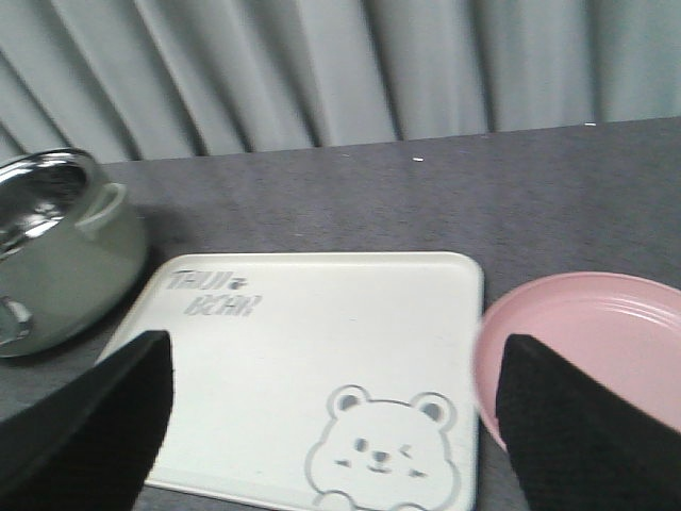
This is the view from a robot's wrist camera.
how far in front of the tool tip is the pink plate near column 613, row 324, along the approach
277 mm

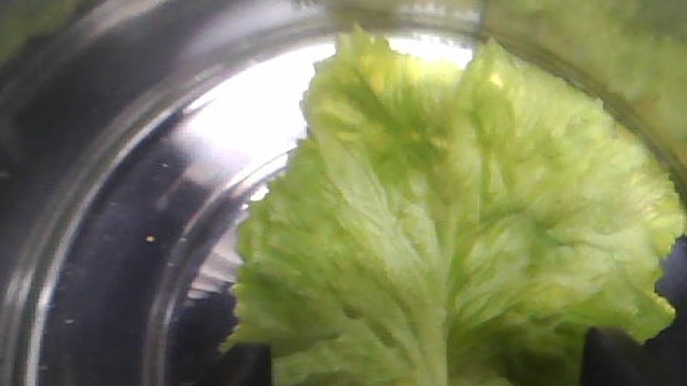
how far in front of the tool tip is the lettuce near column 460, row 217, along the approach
18 mm

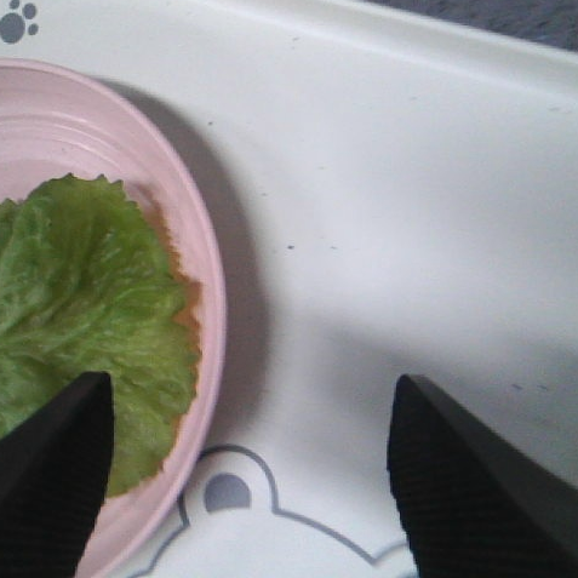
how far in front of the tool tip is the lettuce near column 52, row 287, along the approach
91 mm

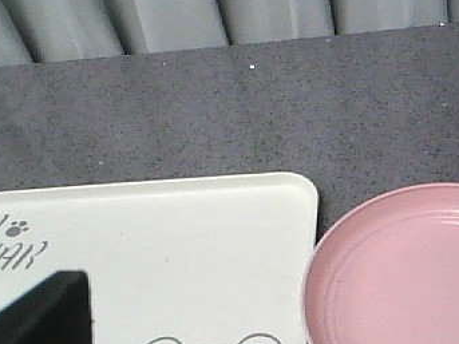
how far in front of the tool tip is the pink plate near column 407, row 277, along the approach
308 mm

